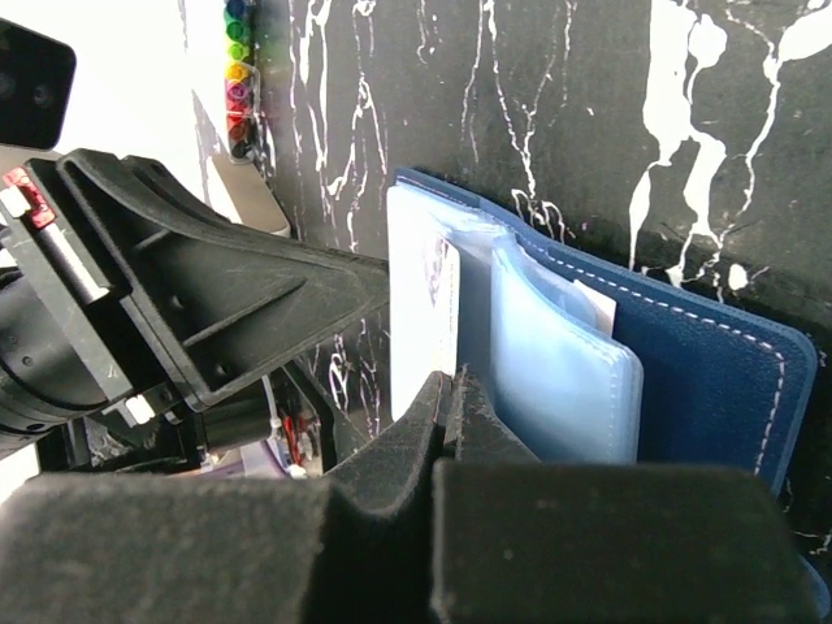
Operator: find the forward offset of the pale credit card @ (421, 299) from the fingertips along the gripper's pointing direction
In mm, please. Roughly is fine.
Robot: 27
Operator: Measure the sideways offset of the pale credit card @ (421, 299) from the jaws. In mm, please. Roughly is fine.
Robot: 9 to the left
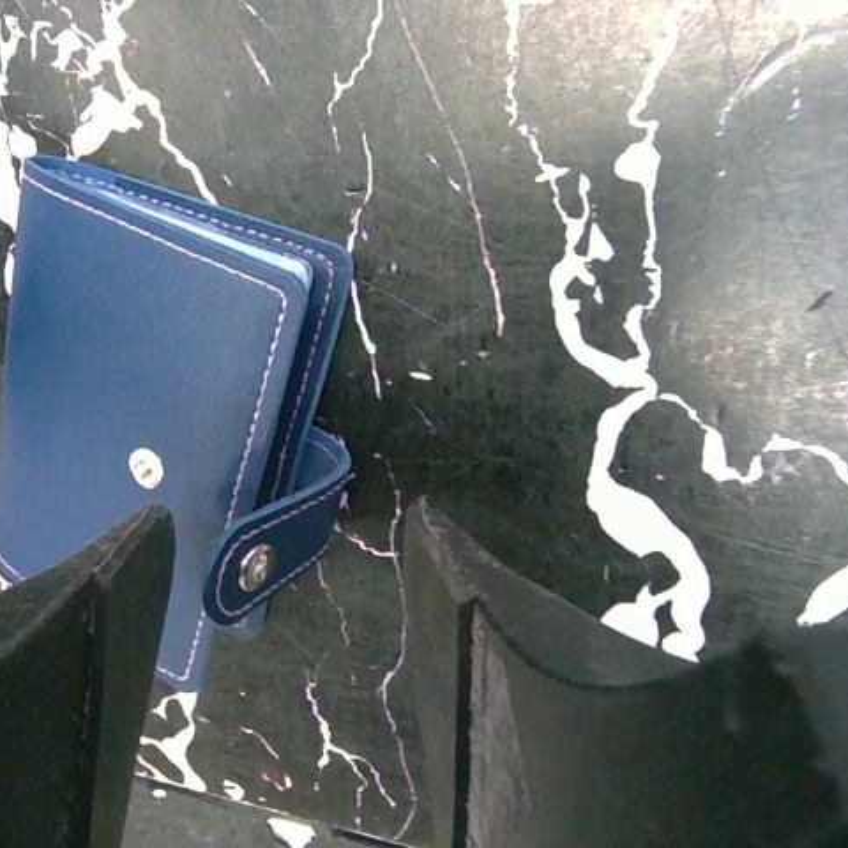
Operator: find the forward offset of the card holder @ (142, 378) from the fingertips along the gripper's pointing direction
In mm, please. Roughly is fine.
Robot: 29
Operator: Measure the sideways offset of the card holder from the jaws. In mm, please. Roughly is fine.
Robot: 30 to the left
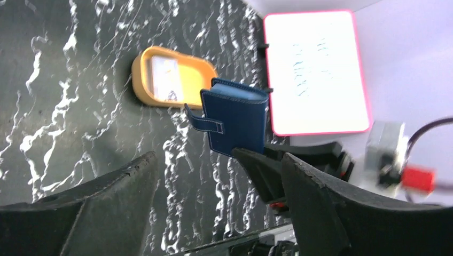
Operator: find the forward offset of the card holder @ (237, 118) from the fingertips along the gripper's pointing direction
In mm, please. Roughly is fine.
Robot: 97
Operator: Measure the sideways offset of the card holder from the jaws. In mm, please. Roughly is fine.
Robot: 20 to the right
